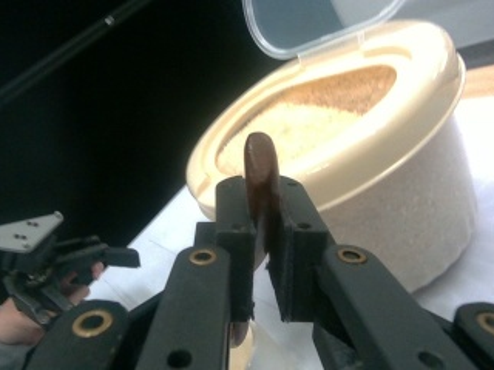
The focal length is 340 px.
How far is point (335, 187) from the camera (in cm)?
16.9
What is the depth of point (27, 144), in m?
1.050
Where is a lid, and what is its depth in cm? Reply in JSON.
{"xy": [294, 26], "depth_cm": 29.4}
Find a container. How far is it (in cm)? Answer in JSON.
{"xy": [352, 105], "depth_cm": 26.1}
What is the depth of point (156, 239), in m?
0.554
